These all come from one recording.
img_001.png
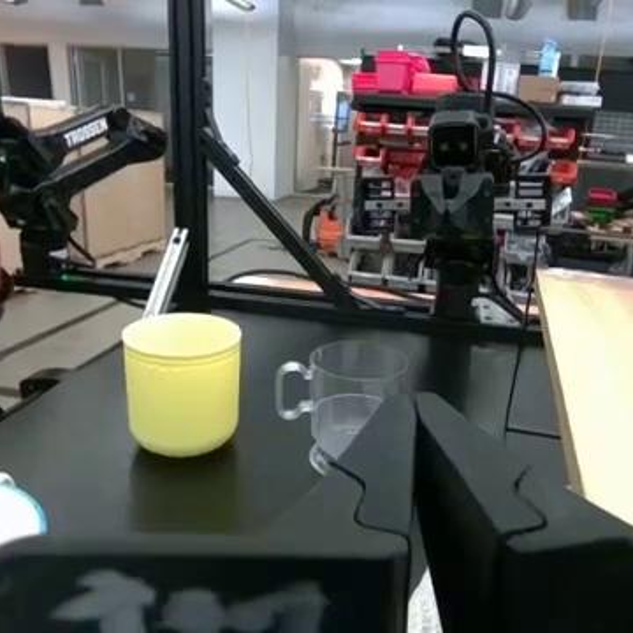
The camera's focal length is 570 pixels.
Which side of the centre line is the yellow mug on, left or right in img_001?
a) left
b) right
a
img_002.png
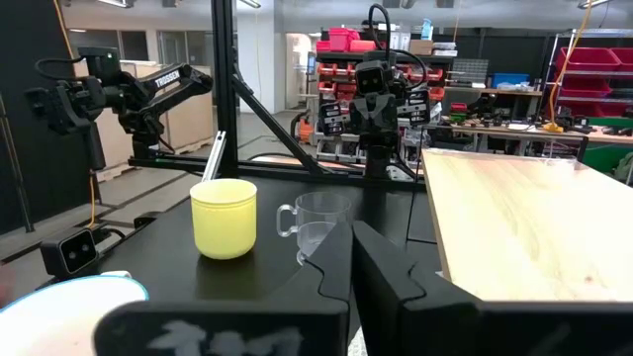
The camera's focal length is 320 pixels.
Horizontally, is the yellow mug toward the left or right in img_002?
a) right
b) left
b
